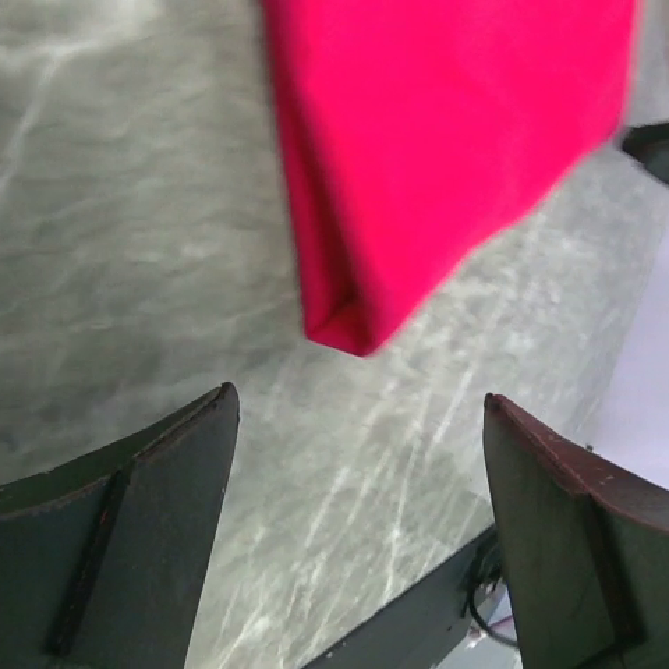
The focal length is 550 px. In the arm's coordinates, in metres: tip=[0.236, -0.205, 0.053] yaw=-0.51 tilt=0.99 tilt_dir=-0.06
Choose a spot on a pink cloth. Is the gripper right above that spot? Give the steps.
Pink cloth: at (434, 117)
Where the gripper would land: (243, 349)
Gap right in the picture ~ 0.073 m
Gap up in the picture ~ 0.064 m
Picture right, in the arm's axes = (cos(yaw), sin(yaw)) = (cos(-0.51), sin(-0.51)) = (0.873, -0.488)
Picture up, in the arm's axes = (-sin(yaw), cos(yaw)) = (0.488, 0.873)
Move = gap right * picture right + gap up * picture up = 0.073 * (0.873, -0.488) + 0.064 * (0.488, 0.873) = (0.095, 0.020) m
New position = tip + move = (0.236, -0.205) + (0.095, 0.020) = (0.331, -0.185) m
Length of the move = sqrt(0.095**2 + 0.020**2) = 0.097 m
Lined up (within 0.02 m)? 0.097 >= 0.02, so no
